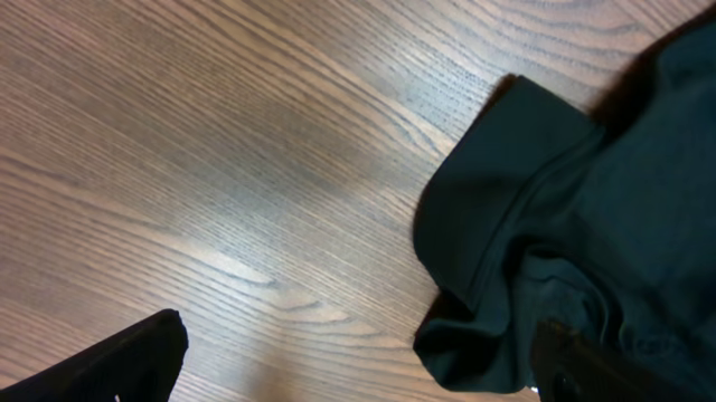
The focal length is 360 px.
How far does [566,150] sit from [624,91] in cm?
5.4

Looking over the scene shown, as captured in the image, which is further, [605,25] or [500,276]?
[500,276]

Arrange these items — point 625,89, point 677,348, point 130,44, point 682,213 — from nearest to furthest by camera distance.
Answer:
point 130,44, point 625,89, point 682,213, point 677,348

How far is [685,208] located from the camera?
10.97 inches

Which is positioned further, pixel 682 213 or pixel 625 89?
pixel 682 213

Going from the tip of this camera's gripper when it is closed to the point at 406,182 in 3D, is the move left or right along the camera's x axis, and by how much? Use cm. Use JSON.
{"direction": "right", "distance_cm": 3.4}

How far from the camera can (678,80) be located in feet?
0.782

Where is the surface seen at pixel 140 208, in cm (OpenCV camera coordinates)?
(-15.6, 0.5, 25.7)

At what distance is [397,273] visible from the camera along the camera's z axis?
0.286m

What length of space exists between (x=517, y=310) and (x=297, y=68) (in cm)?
23.6

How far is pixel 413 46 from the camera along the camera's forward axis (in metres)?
0.228

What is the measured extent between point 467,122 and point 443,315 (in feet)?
0.519

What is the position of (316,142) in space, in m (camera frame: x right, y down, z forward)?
(-0.030, -0.040, 0.247)

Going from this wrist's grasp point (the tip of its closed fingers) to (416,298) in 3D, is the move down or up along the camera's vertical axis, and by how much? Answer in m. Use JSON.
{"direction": "down", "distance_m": 0.045}

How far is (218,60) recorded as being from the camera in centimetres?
22.6

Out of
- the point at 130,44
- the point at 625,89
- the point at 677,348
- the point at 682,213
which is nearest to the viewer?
the point at 130,44

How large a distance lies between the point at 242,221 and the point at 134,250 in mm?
85

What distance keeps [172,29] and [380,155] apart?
151 mm

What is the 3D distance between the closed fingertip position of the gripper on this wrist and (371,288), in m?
0.198

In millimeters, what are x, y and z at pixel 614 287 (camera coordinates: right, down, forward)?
(211, 71, 298)

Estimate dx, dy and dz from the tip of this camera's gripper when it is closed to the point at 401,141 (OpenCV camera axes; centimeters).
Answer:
(2.9, -7.5, 15.4)

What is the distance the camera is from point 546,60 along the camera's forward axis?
236mm

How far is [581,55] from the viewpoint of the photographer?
236 millimetres

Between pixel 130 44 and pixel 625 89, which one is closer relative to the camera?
pixel 130 44

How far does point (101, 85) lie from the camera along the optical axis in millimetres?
227

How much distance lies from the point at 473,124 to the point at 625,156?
11.7 centimetres

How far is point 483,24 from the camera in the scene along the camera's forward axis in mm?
226
